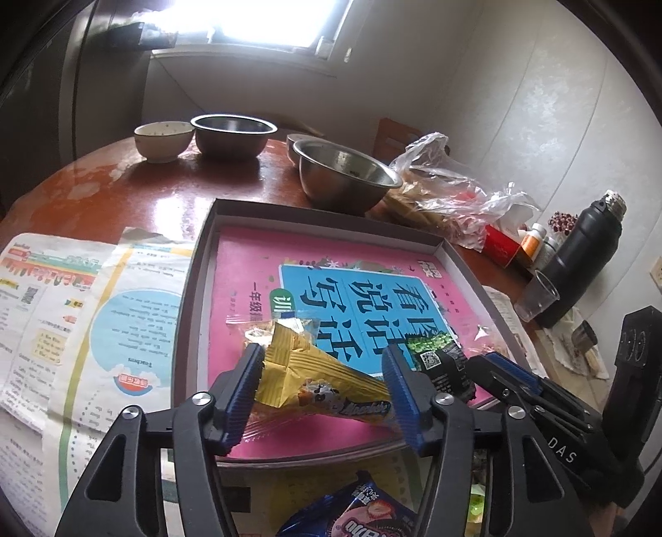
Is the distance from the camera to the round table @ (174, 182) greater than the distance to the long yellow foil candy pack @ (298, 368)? yes
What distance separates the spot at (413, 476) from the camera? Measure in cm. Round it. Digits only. 13
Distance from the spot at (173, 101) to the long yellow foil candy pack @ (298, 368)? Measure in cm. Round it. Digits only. 134
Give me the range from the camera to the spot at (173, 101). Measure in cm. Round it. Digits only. 82
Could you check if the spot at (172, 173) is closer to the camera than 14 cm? no
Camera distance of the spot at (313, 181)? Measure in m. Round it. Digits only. 0.33
